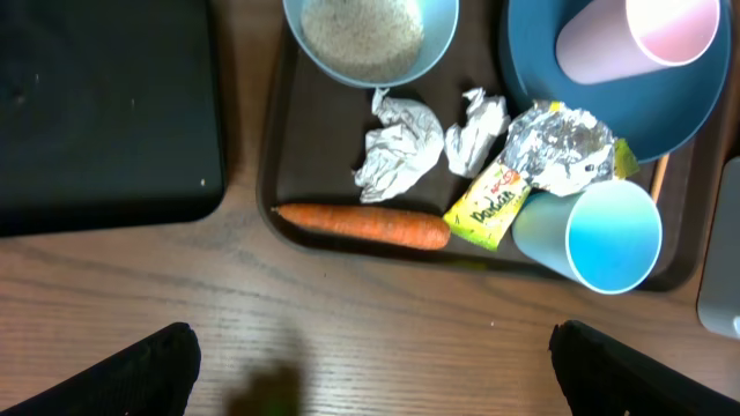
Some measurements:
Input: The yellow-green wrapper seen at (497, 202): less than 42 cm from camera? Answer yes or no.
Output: Yes
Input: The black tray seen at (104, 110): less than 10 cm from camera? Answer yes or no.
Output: No
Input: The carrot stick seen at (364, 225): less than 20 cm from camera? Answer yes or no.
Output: No
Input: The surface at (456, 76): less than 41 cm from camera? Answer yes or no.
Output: Yes
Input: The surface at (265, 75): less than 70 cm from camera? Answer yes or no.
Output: Yes
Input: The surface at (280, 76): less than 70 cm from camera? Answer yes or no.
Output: Yes
